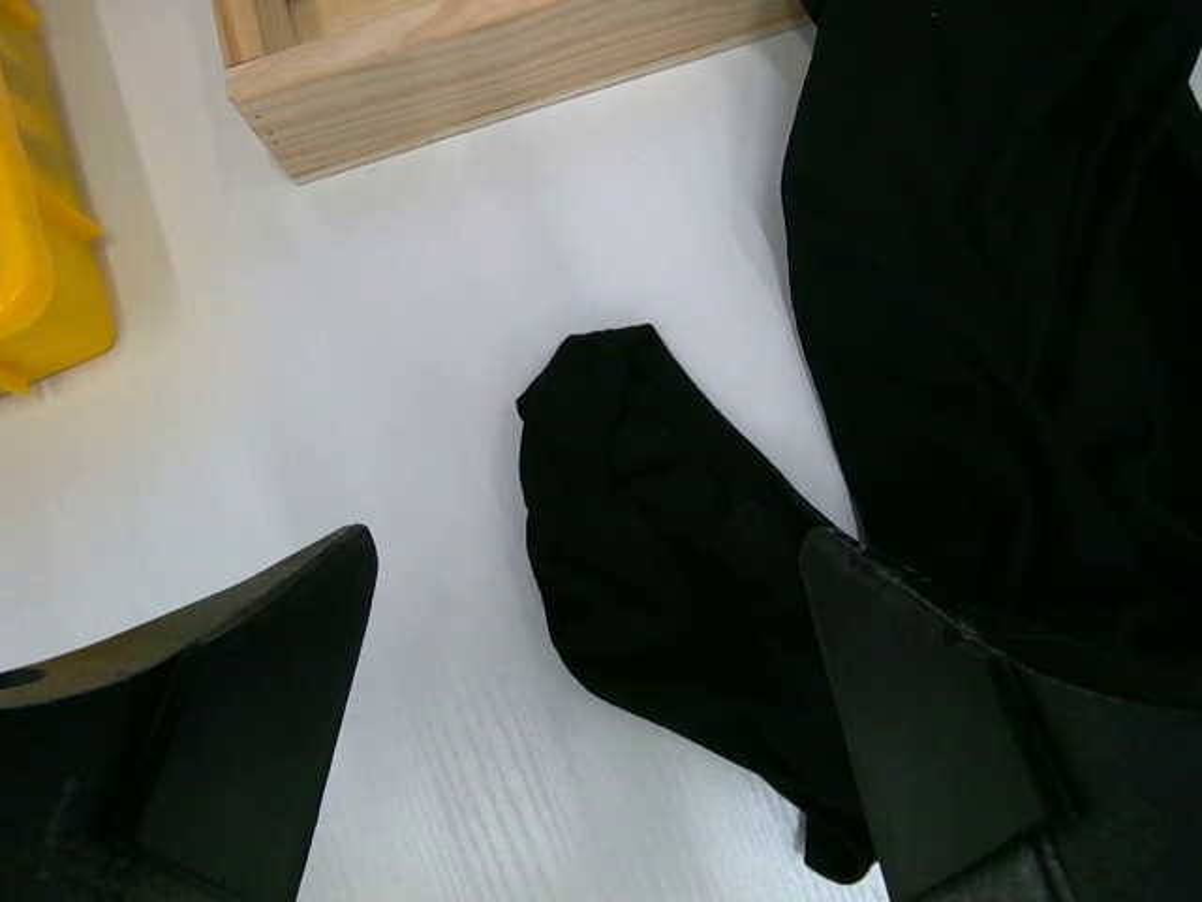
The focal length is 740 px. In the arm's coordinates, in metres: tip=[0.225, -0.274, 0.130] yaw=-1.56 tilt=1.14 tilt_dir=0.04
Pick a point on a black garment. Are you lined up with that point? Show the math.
Black garment: at (665, 530)
Where the gripper would land if it went straight down: (618, 597)
Error right in the image ≈ 0.016 m
Error up in the image ≈ 0.024 m
Image right, in the arm's axes = (cos(yaw), sin(yaw)) = (cos(-1.56), sin(-1.56)) = (0.011, -1.000)
Image up, in the arm's axes = (-sin(yaw), cos(yaw)) = (1.000, 0.011)
Move = error right × image right + error up × image up = 0.016 × (0.011, -1.000) + 0.024 × (1.000, 0.011) = (0.024, -0.016) m
Target = tip + move = (0.225, -0.274) + (0.024, -0.016) = (0.249, -0.290) m
Length of the move = √(0.024² + (-0.016)²) = 0.029 m
Lined up (within 0.02 m)? 0.029 ≥ 0.02, so no
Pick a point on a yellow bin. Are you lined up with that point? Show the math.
Yellow bin: at (57, 324)
Where the gripper would land if it went straight down: (618, 597)
Error right in the image ≈ -0.215 m
Error up in the image ≈ 0.100 m
Image right, in the arm's axes = (cos(yaw), sin(yaw)) = (cos(-1.56), sin(-1.56)) = (0.011, -1.000)
Image up, in the arm's axes = (-sin(yaw), cos(yaw)) = (1.000, 0.011)
Move = error right × image right + error up × image up = -0.215 × (0.011, -1.000) + 0.100 × (1.000, 0.011) = (0.098, 0.216) m
Target = tip + move = (0.225, -0.274) + (0.098, 0.216) = (0.323, -0.058) m
Length of the move = √(0.098² + 0.216²) = 0.237 m
Lined up (within 0.02 m)? 0.237 ≥ 0.02, so no
